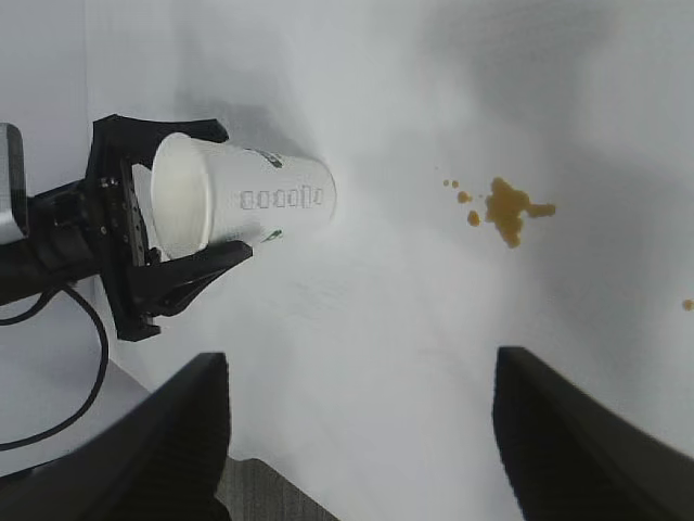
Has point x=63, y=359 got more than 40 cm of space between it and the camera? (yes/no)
yes
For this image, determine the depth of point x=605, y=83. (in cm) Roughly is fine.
The depth is 27 cm.
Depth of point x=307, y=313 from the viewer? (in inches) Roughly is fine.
Close to 17 in.
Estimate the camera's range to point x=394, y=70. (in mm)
About 359 mm from the camera.
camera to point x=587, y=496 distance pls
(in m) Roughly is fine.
Looks like 0.08 m.
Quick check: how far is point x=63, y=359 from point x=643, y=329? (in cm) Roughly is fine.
The distance is about 77 cm.
